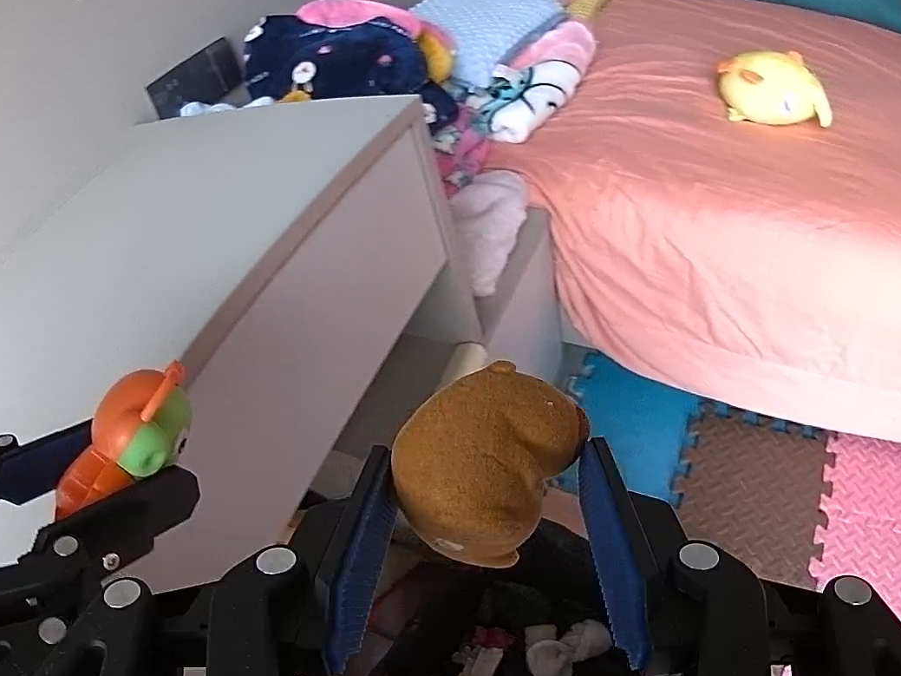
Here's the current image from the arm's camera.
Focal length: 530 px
If the yellow toy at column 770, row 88 rested centered on top of the brown plush, would it hide the brown plush from a camera looking straight down? Answer: Yes.
If a cloth were dragged sideways across the view toward the left, which would be the final one it met, the yellow toy or the brown plush? Answer: The brown plush.
To slide the yellow toy toward the centre of the photo, which side of it should you push on, left or right? Answer: Right.
With one ping from a sonar on the camera, would it pick up the echo off the yellow toy before the one off the brown plush? Answer: No.
A shout from the camera bounces off each object. Which of the brown plush or the yellow toy sends its echo back slower? Answer: The yellow toy.
Comparing the yellow toy with the brown plush, is it an error to call the yellow toy the smaller one? Answer: Yes.
